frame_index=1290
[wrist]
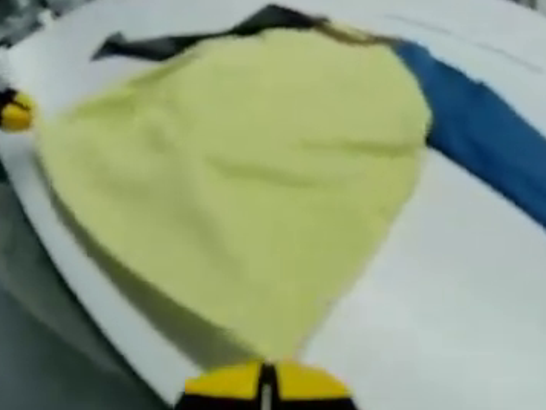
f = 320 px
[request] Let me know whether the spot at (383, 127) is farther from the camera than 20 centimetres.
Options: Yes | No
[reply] Yes
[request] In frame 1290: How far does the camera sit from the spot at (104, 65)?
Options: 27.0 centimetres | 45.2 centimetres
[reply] 45.2 centimetres
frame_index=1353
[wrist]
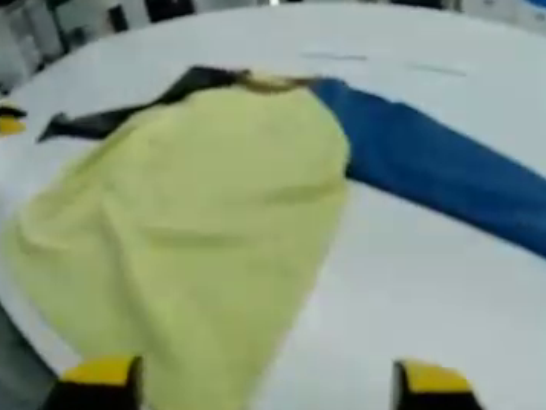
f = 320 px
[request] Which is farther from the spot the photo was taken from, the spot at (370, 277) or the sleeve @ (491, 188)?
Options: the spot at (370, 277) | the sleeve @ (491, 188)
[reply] the sleeve @ (491, 188)
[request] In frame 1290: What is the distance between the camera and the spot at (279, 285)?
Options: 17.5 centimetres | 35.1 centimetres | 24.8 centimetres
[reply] 17.5 centimetres
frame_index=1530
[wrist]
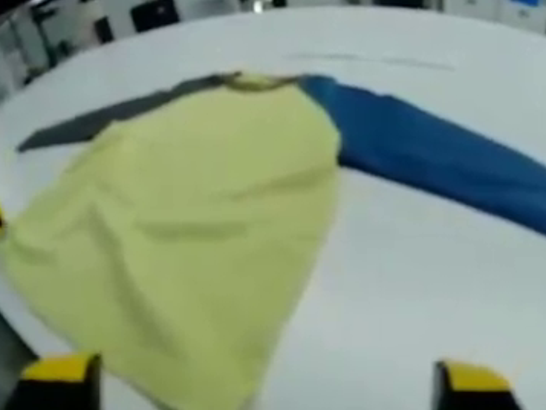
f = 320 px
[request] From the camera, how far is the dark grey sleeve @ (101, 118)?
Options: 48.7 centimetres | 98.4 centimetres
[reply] 48.7 centimetres
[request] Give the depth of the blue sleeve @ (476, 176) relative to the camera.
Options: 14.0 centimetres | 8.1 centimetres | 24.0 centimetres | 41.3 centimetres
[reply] 24.0 centimetres
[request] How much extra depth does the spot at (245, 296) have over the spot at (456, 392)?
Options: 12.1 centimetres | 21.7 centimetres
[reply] 12.1 centimetres
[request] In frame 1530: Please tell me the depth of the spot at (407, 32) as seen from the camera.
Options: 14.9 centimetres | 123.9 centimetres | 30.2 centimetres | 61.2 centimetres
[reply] 61.2 centimetres
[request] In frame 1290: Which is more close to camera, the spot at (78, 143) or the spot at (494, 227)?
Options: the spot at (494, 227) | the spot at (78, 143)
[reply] the spot at (494, 227)
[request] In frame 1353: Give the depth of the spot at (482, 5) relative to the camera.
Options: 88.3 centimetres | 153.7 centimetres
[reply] 153.7 centimetres
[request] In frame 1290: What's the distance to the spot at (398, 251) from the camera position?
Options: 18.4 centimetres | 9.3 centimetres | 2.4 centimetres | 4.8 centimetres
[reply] 18.4 centimetres
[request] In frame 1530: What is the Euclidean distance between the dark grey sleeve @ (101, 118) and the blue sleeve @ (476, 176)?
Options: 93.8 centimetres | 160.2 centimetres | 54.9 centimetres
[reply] 54.9 centimetres
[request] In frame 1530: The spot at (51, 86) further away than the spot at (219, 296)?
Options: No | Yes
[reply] Yes
